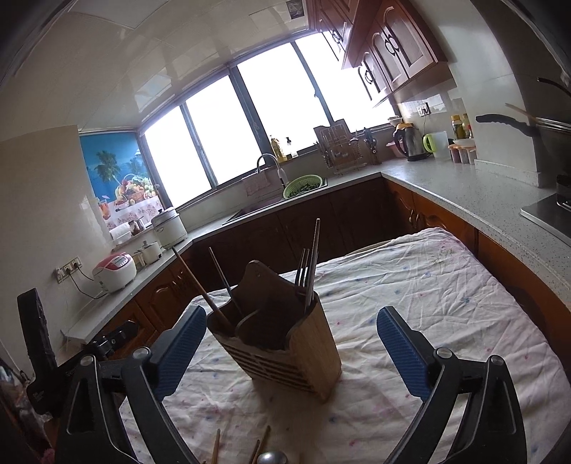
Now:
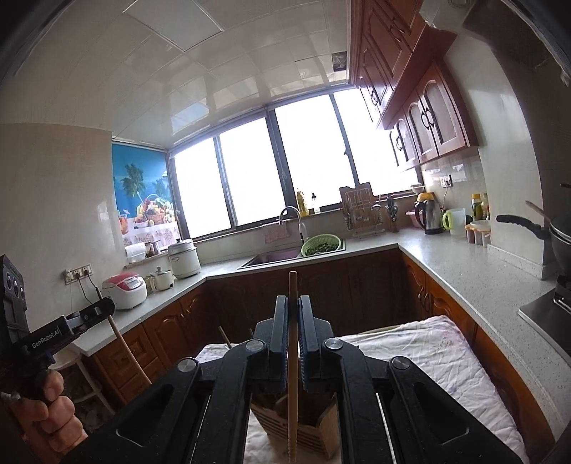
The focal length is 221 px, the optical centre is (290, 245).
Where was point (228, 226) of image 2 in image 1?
[209, 187]
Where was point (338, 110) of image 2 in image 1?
[302, 56]
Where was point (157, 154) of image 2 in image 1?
[127, 135]
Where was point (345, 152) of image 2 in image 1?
[315, 95]
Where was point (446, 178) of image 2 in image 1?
[423, 107]
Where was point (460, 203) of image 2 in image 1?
[441, 128]
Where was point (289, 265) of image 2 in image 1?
[273, 209]
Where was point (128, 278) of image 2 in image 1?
[115, 258]
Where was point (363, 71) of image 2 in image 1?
[322, 14]
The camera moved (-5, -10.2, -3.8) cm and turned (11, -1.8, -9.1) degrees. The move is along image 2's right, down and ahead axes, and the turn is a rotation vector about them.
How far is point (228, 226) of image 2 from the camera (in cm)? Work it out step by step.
Match in image 1: (209, 187)
Lens distortion: too large to triangulate
Estimated depth: about 235.1 cm
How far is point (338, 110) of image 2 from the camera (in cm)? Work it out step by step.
Match in image 1: (302, 56)
Lens distortion: too large to triangulate
Estimated depth: about 187.6 cm
